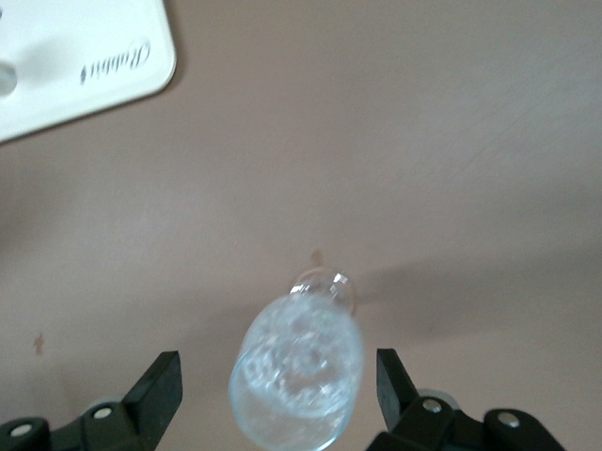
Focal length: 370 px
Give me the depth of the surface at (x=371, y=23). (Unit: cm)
35.9cm.

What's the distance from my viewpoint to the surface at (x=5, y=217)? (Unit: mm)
The surface at (x=5, y=217) sits about 425mm away.

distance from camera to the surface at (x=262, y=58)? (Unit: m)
It's about 0.375m away.

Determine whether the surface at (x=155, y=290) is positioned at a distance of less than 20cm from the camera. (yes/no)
no

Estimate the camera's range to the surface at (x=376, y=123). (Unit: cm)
Somewhere near 36.3cm.

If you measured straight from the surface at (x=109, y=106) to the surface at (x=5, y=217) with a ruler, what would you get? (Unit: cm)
They're about 18.6cm apart.

